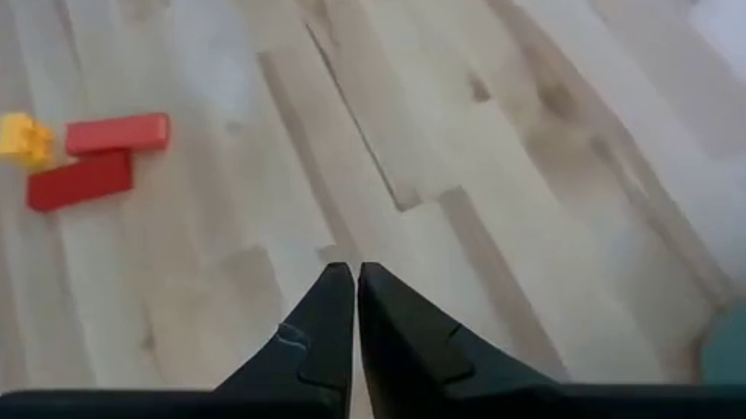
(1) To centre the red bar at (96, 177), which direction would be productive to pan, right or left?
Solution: Left
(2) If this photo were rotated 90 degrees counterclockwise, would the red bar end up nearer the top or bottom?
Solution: Bottom
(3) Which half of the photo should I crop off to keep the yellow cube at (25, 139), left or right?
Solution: Right
